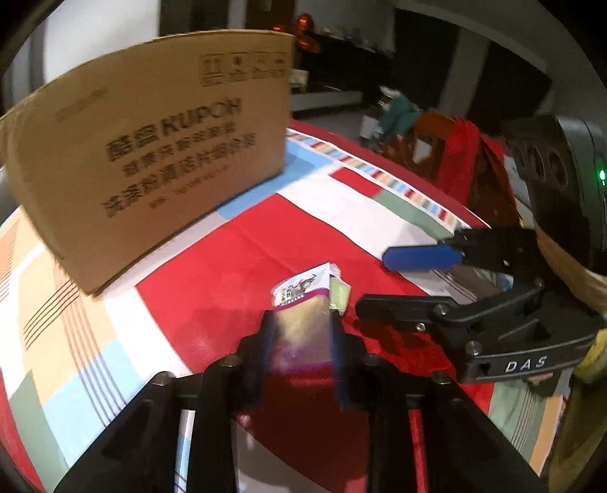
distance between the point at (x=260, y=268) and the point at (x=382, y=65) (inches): 170.3
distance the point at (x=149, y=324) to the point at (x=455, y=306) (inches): 6.9
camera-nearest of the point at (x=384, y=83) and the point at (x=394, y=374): point at (x=394, y=374)
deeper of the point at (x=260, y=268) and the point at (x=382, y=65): point at (x=382, y=65)
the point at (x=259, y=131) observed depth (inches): 7.0
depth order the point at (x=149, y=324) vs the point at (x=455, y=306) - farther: point at (x=149, y=324)
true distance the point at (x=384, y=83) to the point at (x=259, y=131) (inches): 170.9
